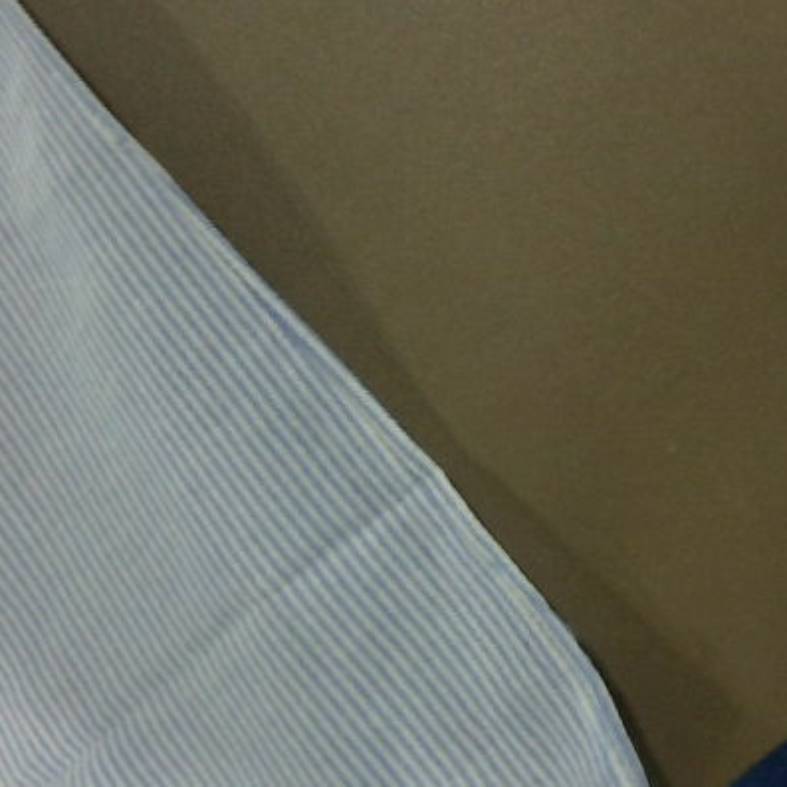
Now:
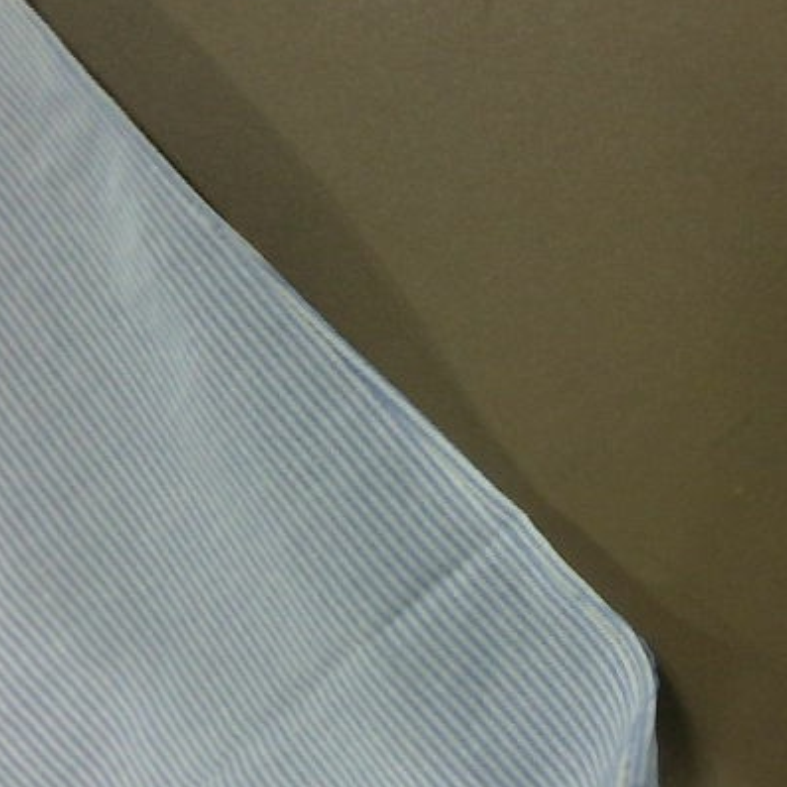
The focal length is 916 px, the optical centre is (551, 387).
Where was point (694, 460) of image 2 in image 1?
[626, 414]
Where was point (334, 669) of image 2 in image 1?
[227, 629]
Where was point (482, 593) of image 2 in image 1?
[391, 553]
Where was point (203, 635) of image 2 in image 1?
[89, 587]
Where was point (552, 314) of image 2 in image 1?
[480, 251]
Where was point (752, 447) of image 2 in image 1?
[688, 401]
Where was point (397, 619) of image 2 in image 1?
[297, 577]
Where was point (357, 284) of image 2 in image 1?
[273, 212]
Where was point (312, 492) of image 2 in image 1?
[213, 436]
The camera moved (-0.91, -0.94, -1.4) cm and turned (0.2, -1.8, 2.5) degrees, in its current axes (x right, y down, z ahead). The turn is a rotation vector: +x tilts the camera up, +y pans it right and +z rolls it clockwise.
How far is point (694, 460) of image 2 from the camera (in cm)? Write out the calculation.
Same point in image 1: (626, 414)
Lens distortion: small
Corrected for the turn = (626, 414) rotated by (-0.2, 1.8, -2.5) degrees = (656, 413)
Shift in y = 413 - 460 = -47 px
Pixels from centre = 413 - 387 = 26 px
Depth = (focal length × move down - pixels from centre × move ahead) / shift = (916 × (-0.94) - 26 × (-1.4)) / (-47) = (-861.04 - (-36.4)) / (-47) = -824.64 / (-47) = 17.5 cm
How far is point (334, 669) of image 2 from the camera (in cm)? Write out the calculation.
Same point in image 1: (227, 629)
Lens distortion: small
Corrected for the turn = (227, 629) rotated by (-0.2, 1.8, -2.5) degrees = (270, 643)
Shift in x = 270 - 334 = -64 px
Pixels from centre = 270 - 551 = -281 px
Depth = (focal length × move right - pixels from centre × move ahead) / shift = (916 × (-0.91) - (-281) × (-1.4)) / (-64) = (-833.56 - 393.4) / (-64) = -1226.96 / (-64) = 19.2 cm
